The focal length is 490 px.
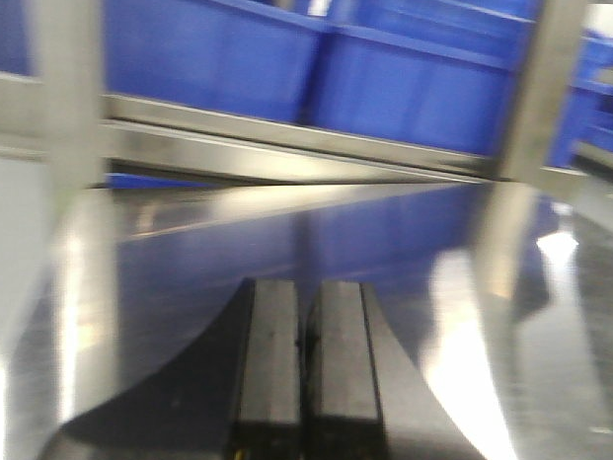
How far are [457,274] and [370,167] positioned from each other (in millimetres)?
270

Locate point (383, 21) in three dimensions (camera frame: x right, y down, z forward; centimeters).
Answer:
(12.4, -33.7, 78.0)

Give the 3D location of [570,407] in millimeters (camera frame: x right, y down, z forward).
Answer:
(181, 121, 349)

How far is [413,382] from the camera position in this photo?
0.266ft

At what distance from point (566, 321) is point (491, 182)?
1.225 ft

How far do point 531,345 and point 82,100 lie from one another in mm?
515

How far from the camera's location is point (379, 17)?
2.541 ft

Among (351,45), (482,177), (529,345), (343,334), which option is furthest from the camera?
(482,177)

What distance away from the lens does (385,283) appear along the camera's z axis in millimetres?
462

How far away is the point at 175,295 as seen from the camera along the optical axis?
0.404 metres

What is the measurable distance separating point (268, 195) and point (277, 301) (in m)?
0.532

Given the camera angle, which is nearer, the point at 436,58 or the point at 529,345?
the point at 529,345

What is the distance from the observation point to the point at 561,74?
0.713 m

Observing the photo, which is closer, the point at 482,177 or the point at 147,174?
the point at 147,174

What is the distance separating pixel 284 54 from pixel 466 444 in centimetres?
68.8

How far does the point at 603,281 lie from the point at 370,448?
0.561 meters

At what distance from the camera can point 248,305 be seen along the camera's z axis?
0.101m

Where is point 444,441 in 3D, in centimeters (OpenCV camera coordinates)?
(1.8, 2.8, 6.7)

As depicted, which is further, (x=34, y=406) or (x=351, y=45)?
(x=351, y=45)

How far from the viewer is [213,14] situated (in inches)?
25.31

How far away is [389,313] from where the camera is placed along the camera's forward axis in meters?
0.415

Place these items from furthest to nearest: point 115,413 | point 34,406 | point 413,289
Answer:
point 413,289 > point 34,406 > point 115,413

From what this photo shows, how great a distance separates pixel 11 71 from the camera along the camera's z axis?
2.094ft
